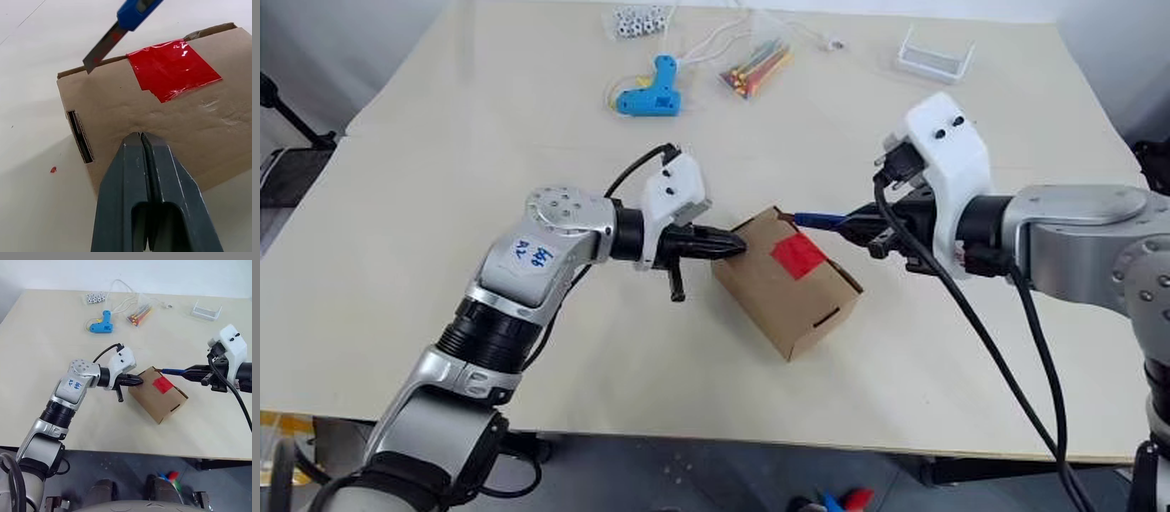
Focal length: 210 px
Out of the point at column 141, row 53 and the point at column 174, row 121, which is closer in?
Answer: Should be the point at column 174, row 121.
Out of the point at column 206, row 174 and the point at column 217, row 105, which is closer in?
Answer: Should be the point at column 206, row 174.
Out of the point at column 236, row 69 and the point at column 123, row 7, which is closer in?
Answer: Should be the point at column 123, row 7.
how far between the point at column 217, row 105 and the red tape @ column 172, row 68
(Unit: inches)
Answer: It comes to 1.4 in.
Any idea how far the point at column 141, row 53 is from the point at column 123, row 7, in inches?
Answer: 1.6 in or so.
